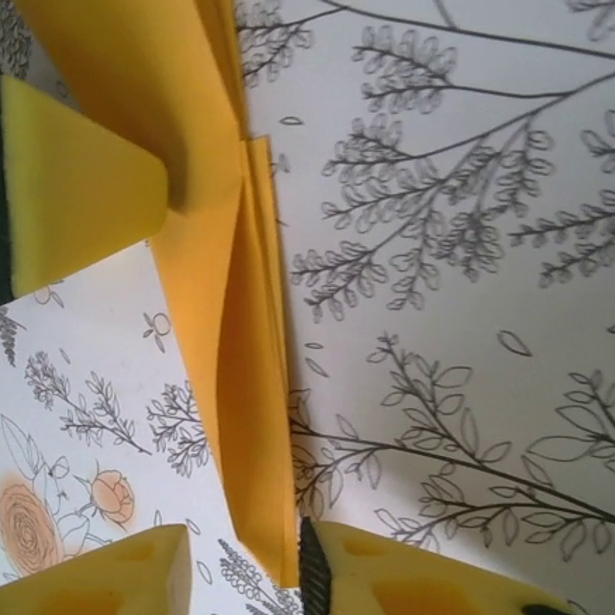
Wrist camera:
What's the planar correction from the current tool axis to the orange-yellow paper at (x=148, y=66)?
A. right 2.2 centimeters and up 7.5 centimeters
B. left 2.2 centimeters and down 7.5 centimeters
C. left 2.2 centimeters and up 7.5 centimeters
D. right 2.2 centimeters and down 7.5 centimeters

C

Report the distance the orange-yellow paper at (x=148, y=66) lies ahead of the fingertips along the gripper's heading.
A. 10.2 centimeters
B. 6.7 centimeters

B

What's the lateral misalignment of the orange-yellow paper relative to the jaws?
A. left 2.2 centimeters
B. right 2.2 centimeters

A

